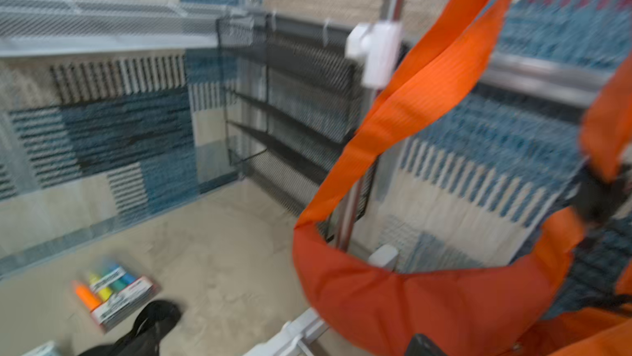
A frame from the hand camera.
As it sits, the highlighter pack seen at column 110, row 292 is 0.019 metres tall.
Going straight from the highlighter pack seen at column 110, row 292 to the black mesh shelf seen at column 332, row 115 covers 0.516 metres.
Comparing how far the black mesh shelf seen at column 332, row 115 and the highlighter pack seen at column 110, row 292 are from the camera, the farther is the black mesh shelf.
